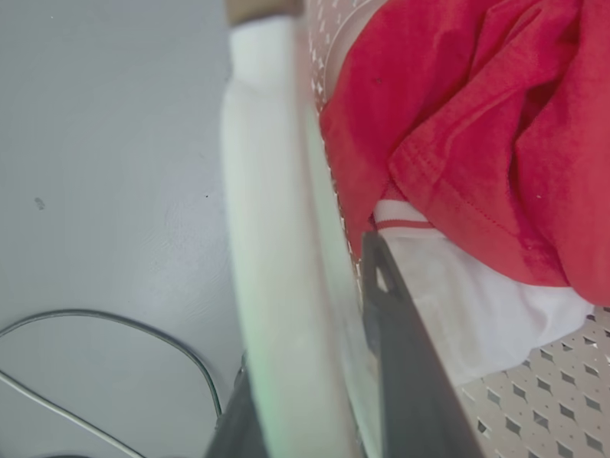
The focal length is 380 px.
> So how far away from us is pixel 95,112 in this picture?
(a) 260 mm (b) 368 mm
(b)
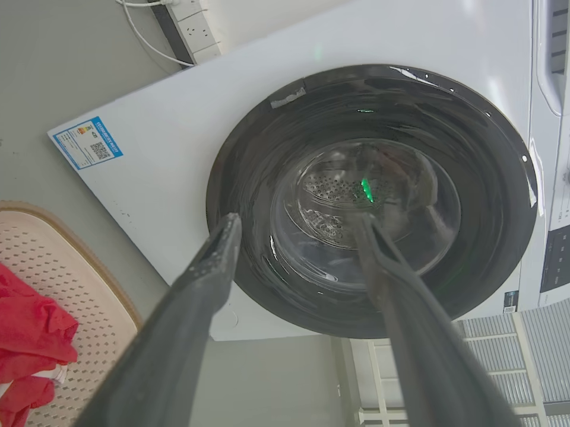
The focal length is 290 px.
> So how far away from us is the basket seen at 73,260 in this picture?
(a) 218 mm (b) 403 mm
(b)
